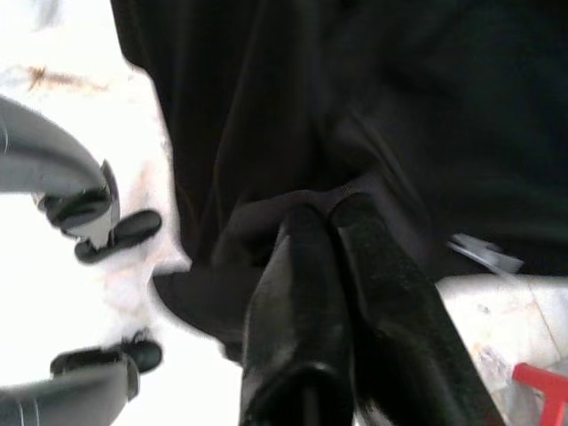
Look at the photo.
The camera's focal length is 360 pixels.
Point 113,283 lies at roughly 0.742m from the camera.
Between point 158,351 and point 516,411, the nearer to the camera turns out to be point 158,351.
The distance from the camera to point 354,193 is 0.093m.
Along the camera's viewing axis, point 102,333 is 0.717m out.
